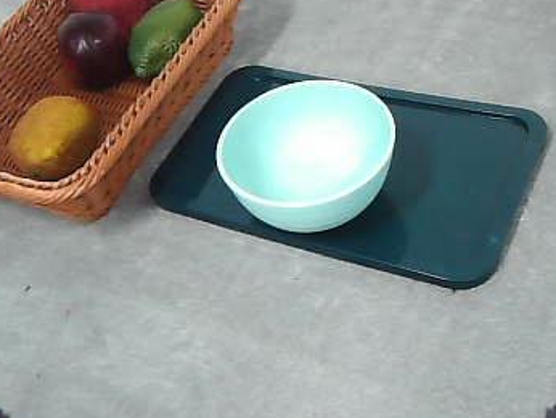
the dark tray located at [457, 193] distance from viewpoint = 0.50m
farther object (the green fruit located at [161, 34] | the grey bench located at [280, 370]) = the green fruit
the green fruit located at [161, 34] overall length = 0.07m
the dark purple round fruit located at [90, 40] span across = 0.05m
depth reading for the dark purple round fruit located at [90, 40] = 0.59m
